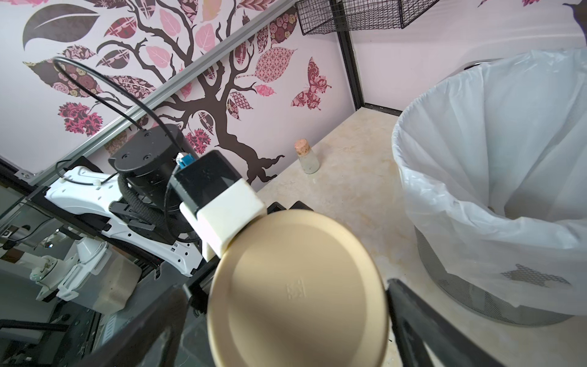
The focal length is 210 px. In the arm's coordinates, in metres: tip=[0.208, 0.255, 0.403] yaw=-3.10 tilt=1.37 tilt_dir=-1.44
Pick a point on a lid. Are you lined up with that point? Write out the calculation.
Lid: pixel (298, 286)
Where the gripper would land, going straight down: (287, 293)
Gap right in the picture ~ 0.007 m
Gap up in the picture ~ 0.001 m
Picture right, in the arm's axes = (cos(yaw), sin(yaw)) = (cos(-3.10), sin(-3.10)) = (-0.999, -0.042)
Picture up, in the arm's axes = (-sin(yaw), cos(yaw)) = (0.042, -0.999)
Move = gap right * picture right + gap up * picture up = 0.007 * (-0.999, -0.042) + 0.001 * (0.042, -0.999) = (-0.007, -0.001) m
New position = tip + move = (0.208, 0.255) + (-0.007, -0.001) = (0.201, 0.254) m
Length of the move = sqrt((-0.007)**2 + (-0.001)**2) = 0.007 m
Lined up (within 0.02 m)? 0.007 < 0.02, so yes
